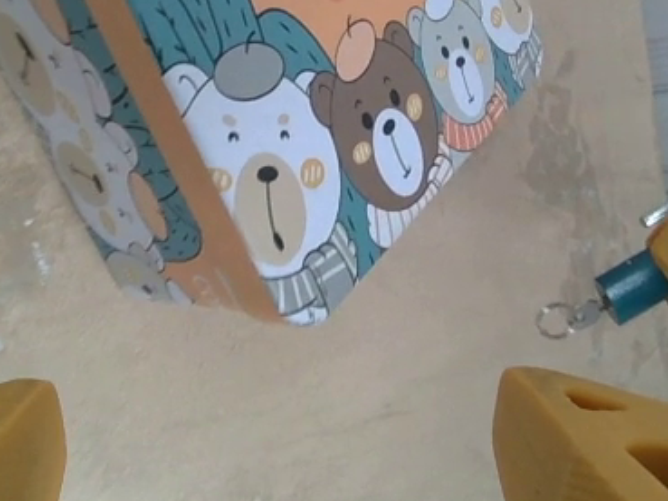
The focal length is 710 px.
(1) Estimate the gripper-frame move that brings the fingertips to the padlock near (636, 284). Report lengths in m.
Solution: Right 0.138 metres, down 0.095 metres and forward 0.156 metres
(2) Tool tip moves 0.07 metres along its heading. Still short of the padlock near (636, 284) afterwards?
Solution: Yes
